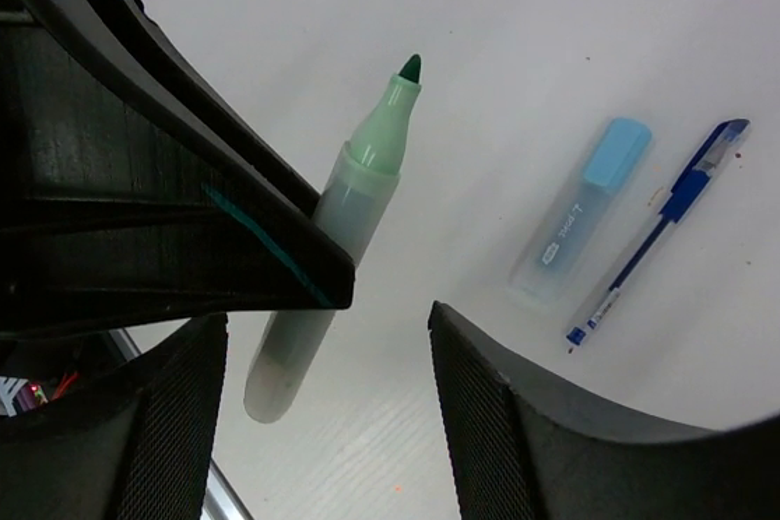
If a depth cutoff kept only the closer of the mint green pen at (362, 182) and the blue pen at (730, 133), would the mint green pen at (362, 182) be kept? -> Yes
If you trim the photo inward from its left edge, which gets cut off first, the cap at (624, 143) or the mint green pen at (362, 182)? -> The mint green pen
Reading the picture like a line of English text, which of the blue pen at (730, 133) or the mint green pen at (362, 182) would you reach first? -> The mint green pen
If the camera pans right, does the cap at (624, 143) leave the frame later or earlier than whatever is at the centre right now? -> Later
